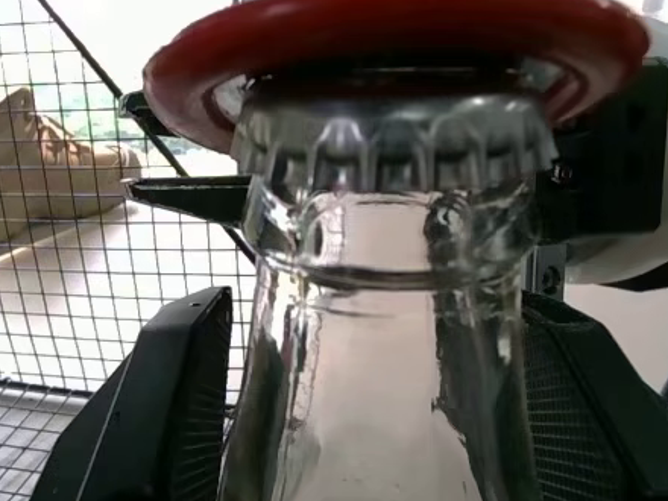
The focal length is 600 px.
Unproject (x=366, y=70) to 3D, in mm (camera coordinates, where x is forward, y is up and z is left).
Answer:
(64, 19, -3)

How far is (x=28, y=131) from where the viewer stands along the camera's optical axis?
549mm

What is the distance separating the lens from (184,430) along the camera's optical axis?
2.65 inches

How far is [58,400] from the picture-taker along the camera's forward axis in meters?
0.294

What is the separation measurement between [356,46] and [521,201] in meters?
0.026

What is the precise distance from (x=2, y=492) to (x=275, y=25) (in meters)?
0.251

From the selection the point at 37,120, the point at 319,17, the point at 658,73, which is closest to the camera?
the point at 319,17

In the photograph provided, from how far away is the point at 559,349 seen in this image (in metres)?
0.078

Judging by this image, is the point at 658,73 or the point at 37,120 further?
the point at 37,120

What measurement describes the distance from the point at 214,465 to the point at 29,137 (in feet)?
1.860

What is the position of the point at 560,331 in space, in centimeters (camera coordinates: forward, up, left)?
(8.0, -1.1, -3.0)

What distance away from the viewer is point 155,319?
0.082 m

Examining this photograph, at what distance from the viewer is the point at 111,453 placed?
62mm

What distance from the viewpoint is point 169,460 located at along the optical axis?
2.48 inches

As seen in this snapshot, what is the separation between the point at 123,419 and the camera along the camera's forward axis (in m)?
0.066

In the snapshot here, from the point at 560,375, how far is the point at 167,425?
0.048 m

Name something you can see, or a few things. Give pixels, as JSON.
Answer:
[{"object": "metal crown cap", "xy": [393, 143]}, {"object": "clear glass", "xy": [378, 352]}]

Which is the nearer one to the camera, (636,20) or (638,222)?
(636,20)
